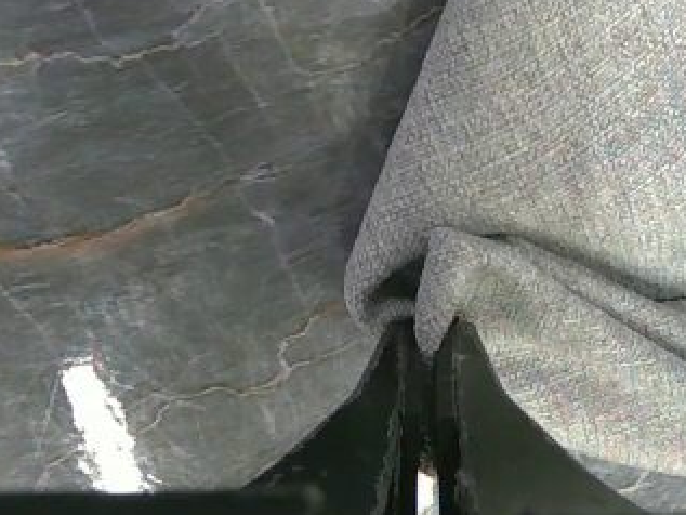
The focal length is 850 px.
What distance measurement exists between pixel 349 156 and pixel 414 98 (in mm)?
14

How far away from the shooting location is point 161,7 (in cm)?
11.7

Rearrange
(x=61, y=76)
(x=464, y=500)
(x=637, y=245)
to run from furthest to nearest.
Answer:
(x=637, y=245)
(x=61, y=76)
(x=464, y=500)

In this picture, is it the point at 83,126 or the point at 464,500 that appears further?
the point at 83,126

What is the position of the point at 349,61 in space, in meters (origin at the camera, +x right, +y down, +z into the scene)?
(0.001, -0.030, 0.128)

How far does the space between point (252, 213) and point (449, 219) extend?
0.034m

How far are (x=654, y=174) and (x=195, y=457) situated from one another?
103mm

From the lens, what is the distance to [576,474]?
78 mm

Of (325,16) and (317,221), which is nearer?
(325,16)

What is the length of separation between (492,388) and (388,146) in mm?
48

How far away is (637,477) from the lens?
214 millimetres

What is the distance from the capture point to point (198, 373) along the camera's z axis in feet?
0.511

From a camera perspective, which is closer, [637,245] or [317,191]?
[317,191]

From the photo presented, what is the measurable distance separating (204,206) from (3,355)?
0.041 m

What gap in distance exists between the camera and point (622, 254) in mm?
164

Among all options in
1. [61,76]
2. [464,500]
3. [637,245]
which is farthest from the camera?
[637,245]

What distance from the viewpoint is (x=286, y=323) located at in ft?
0.506

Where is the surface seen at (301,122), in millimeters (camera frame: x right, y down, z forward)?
(-6, -21, 132)

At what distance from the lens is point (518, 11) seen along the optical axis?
5.12 inches

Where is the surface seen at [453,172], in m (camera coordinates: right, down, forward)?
(0.019, -0.014, 0.142)

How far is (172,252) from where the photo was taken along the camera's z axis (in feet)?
0.459

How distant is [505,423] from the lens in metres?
0.096
